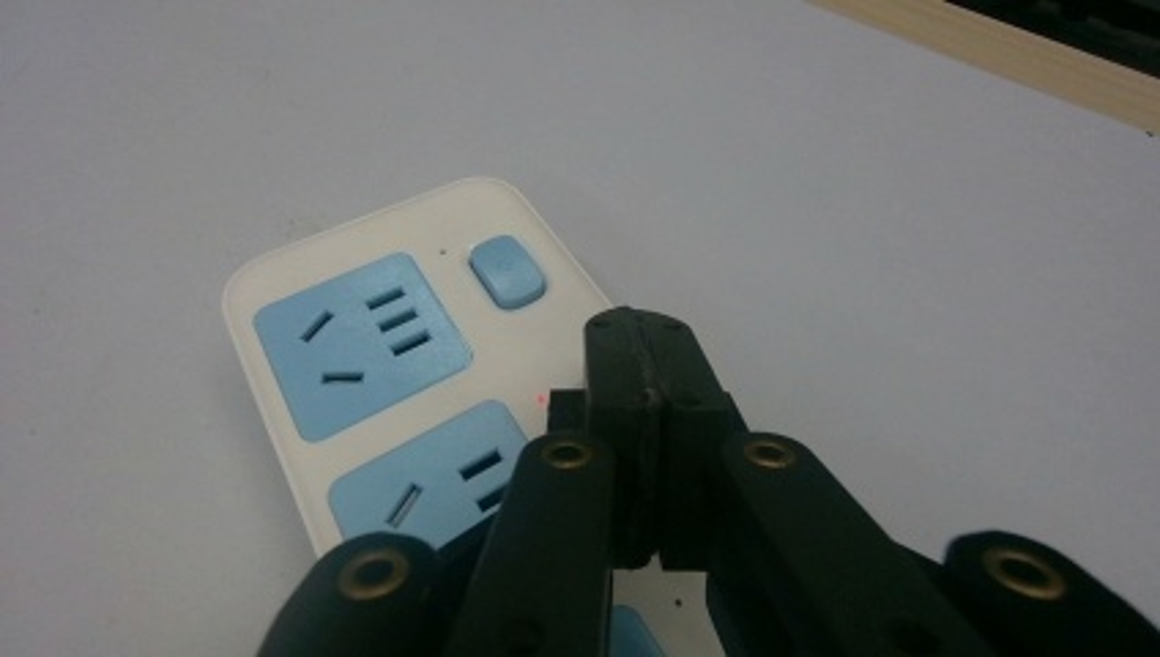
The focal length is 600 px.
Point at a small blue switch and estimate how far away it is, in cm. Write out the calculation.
Position in the image: (504, 269)
Edge pixels: (484, 288), (529, 257)
Size in the image = sqrt((529 - 484)^2 + (288 - 257)^2) = 55 px
Real size ≈ 1.2 cm
Depth = focal length * real size / size in the image = 600 * 1.2 / 55 = 13.1 cm
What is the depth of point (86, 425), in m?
0.135
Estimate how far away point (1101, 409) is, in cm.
15.2
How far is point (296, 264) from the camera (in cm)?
12.9
